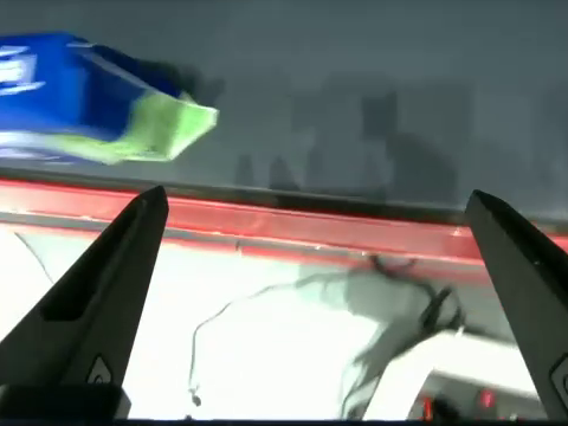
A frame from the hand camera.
In camera coordinates, the point at (356, 154) has a depth of 24 centimetres.
The estimated depth of the point at (160, 139) from the camera is 23 centimetres.
As far as I can tell, the point at (335, 124) is 24 centimetres from the camera.
From where the picture was taken, the point at (360, 220) is about 23 centimetres away.
